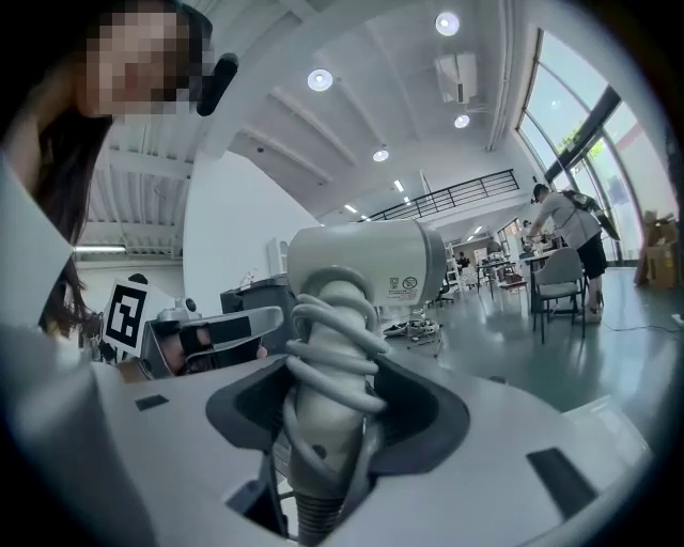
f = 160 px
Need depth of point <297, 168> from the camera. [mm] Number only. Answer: 5041
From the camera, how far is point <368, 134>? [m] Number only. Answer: 4.386
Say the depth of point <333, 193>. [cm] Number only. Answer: 636.9
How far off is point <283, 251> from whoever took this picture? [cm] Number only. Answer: 243.0
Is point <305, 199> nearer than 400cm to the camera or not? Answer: no
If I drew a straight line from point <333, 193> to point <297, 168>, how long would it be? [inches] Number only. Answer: 73.8
